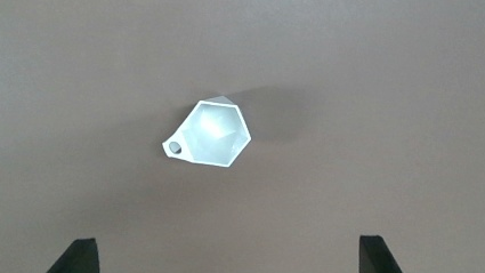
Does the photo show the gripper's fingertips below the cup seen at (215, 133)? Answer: yes
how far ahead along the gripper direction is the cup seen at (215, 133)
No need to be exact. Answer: 44cm
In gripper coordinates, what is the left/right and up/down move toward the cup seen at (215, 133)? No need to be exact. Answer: 4cm to the left, 6cm down
